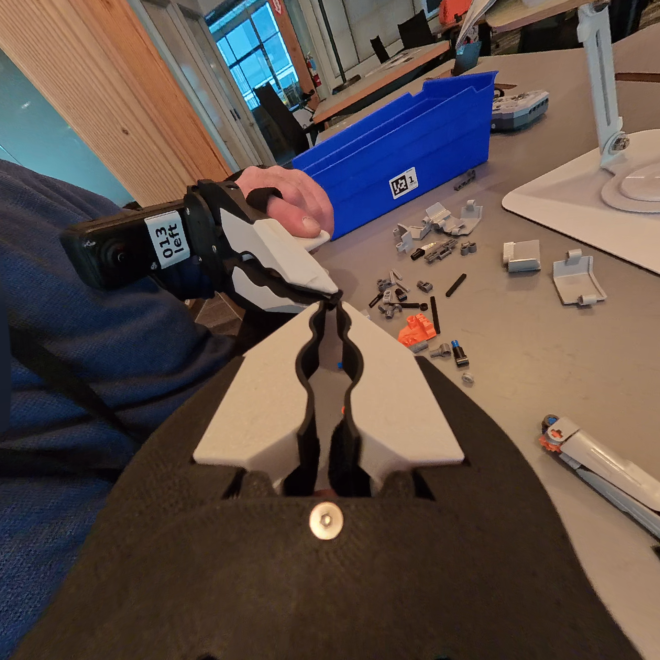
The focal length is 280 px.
Question: Let me check the distance from the surface at (x=189, y=218) to the surface at (x=302, y=221).
Answer: ~0.10 m.

Question: the surface at (x=302, y=221) or the surface at (x=444, y=32) nearer to camera
Answer: The surface at (x=302, y=221).

Question: What is the direct line distance between the surface at (x=444, y=32) and the surface at (x=82, y=148)?
Answer: ~4.74 m.

Question: Determine whether the surface at (x=233, y=119) or the surface at (x=189, y=218) is closer to the camera.
Answer: The surface at (x=189, y=218).

Question: camera to the surface at (x=82, y=148) distance pls
Answer: ~2.41 m.

